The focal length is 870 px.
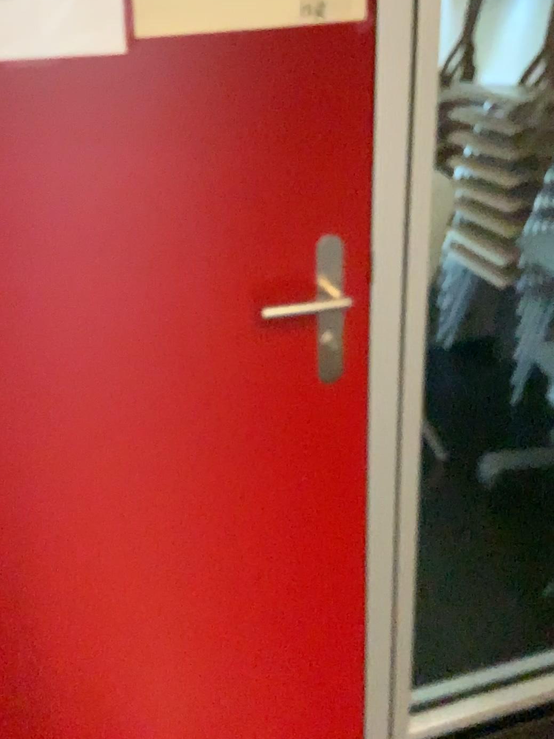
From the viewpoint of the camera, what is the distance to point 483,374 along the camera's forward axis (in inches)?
127

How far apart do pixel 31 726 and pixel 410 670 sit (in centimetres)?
92

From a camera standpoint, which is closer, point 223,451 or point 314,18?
point 314,18

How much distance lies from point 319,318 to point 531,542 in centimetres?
140

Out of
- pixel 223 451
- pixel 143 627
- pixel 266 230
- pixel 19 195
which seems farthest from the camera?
pixel 143 627

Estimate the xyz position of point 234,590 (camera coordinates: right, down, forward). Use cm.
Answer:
(-7, 36, 143)

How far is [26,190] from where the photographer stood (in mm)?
1050

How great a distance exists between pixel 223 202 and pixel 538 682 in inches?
49.3

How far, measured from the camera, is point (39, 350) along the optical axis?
1143 millimetres

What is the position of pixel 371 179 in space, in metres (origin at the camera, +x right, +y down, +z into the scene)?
(0.13, -0.26, 1.20)

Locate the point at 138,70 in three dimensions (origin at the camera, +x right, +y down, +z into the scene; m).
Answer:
(-0.17, -0.36, 1.04)

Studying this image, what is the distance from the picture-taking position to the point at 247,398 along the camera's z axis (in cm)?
128

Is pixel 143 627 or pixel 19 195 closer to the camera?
pixel 19 195

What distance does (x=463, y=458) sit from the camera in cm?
280

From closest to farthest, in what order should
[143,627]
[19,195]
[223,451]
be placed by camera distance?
[19,195] → [223,451] → [143,627]

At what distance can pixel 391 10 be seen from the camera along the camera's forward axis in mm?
1113

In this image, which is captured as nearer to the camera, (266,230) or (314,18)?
(314,18)

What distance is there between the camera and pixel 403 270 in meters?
1.28

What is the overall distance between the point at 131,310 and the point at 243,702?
0.78m

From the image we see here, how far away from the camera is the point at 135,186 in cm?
109

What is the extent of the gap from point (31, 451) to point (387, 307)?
0.55 m

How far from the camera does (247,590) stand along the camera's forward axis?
1440 mm

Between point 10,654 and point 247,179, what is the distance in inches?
31.7
